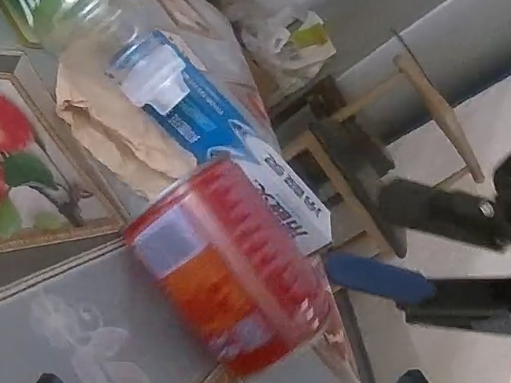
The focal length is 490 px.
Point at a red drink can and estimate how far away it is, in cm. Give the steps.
Position in the image: (210, 238)
Opposite edges: (170, 188), (293, 349)
Size in pixels = sqrt((293 - 170)**2 + (349 - 188)**2) = 203 px
Real size ~ 8.7 cm
Depth = focal length * real size / size in pixels = 490 * 8.7 / 203 = 21.0 cm
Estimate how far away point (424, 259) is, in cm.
165.4
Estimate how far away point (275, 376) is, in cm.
26.5
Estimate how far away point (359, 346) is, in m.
1.65
